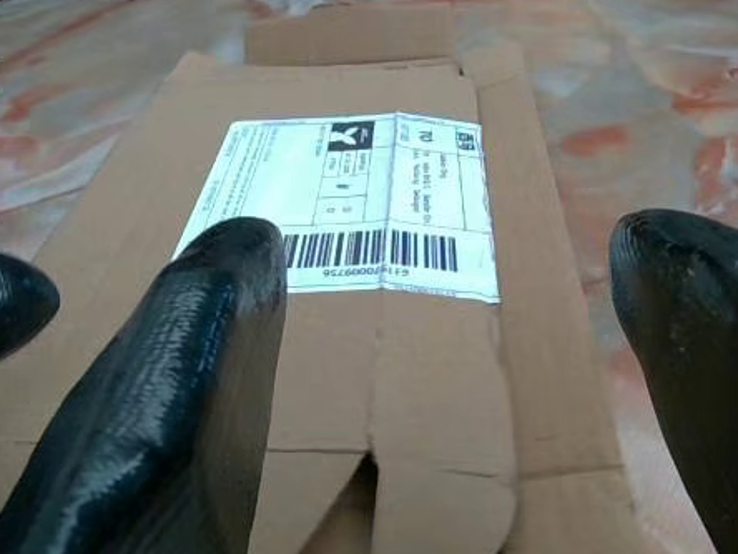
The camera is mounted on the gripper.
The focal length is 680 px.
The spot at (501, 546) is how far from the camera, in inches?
About 4.9 in
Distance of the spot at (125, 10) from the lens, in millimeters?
About 479 mm
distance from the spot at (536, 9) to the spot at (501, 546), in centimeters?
About 30.5 cm
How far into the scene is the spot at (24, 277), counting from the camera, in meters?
About 0.121 m
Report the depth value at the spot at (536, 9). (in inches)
About 14.0 in
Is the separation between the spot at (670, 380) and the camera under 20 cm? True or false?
True
